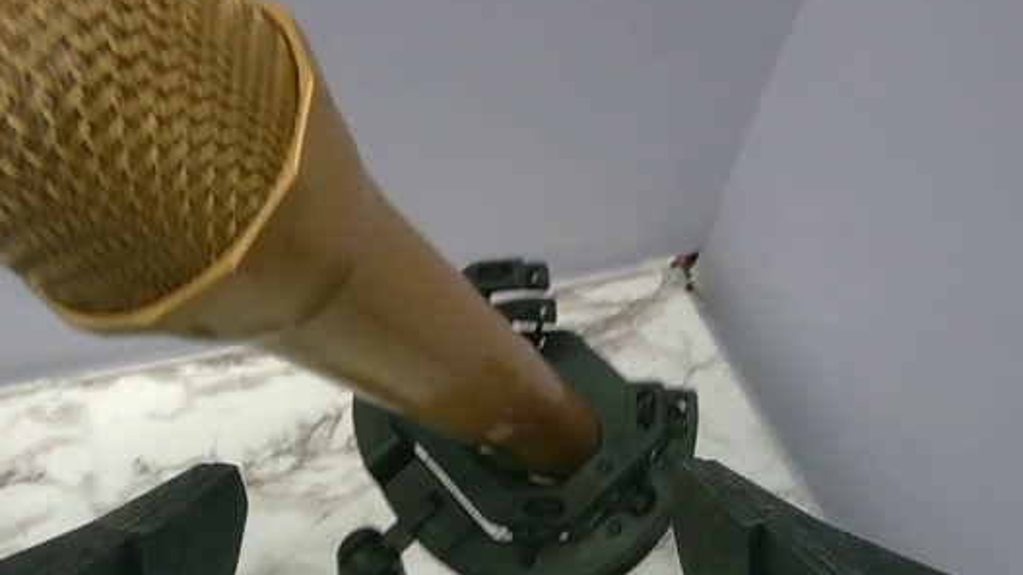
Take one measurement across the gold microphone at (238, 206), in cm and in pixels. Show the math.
Physical span ~ 3.7 cm
Opposite edges: (144, 331), (327, 90)
Span in the image = sqrt((327 - 144)**2 + (331 - 90)**2) = 303 px
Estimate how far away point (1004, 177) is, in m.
0.396
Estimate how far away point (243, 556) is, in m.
0.508
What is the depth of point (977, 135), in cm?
40.5
